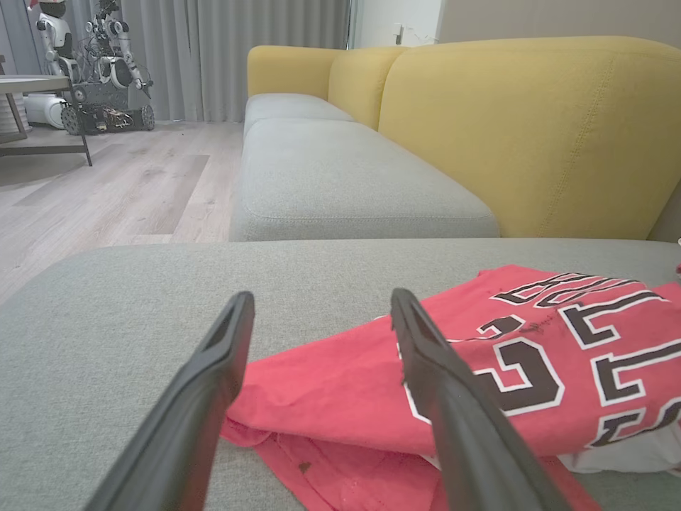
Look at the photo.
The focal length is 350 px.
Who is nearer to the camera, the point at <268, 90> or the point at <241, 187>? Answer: The point at <241, 187>.
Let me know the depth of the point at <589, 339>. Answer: Approx. 19.5 cm.
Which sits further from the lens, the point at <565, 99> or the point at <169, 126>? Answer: The point at <169, 126>.
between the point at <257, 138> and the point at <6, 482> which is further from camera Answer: The point at <257, 138>.
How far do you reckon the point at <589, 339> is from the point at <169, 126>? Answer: Approx. 359.9 cm.
